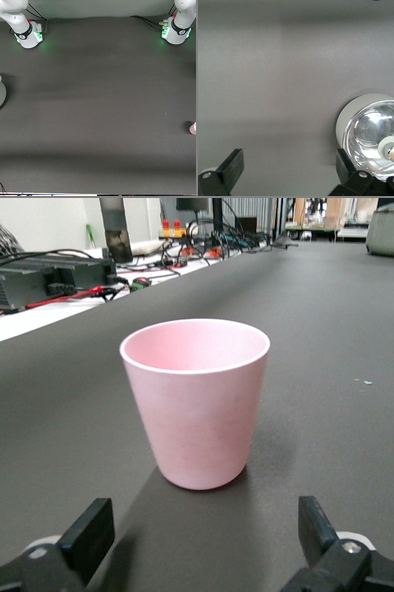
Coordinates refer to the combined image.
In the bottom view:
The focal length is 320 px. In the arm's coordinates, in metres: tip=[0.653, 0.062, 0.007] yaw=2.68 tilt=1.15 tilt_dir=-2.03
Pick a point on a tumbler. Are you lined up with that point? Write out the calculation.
Tumbler: pixel (195, 409)
Spot straight below the gripper: (207, 523)
Error right in the image ≈ -0.003 m
Error up in the image ≈ 0.012 m
Image right, in the arm's axes = (cos(yaw), sin(yaw)) = (cos(2.68), sin(2.68)) = (-0.895, 0.445)
Image up, in the arm's axes = (-sin(yaw), cos(yaw)) = (-0.445, -0.895)
Move = error right · image right + error up · image up = -0.003 · (-0.895, 0.445) + 0.012 · (-0.445, -0.895) = (-0.003, -0.012) m
Target = tip + move = (0.653, 0.062) + (-0.003, -0.012) = (0.650, 0.050) m
Distance to move = √((-0.003)² + (-0.012)²) = 0.012 m
Lined up (within 0.02 m)? 0.012 < 0.02, so yes
